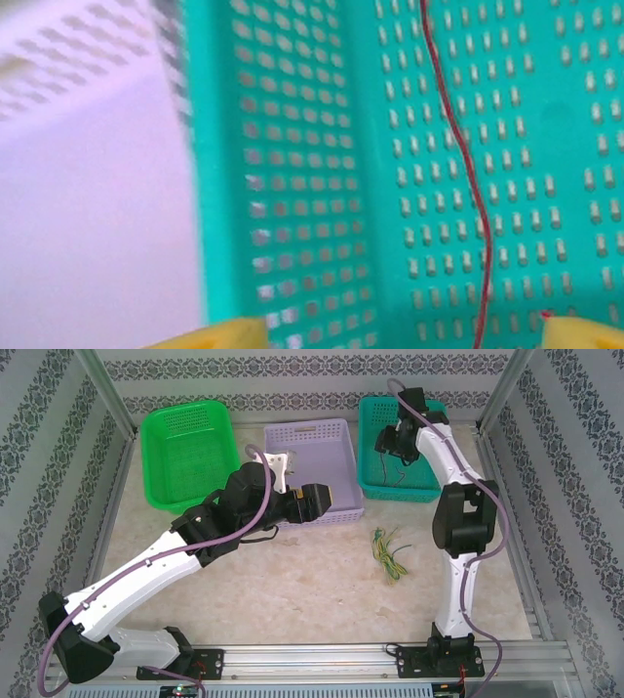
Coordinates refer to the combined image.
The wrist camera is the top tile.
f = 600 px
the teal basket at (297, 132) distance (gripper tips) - 17.8 centimeters.
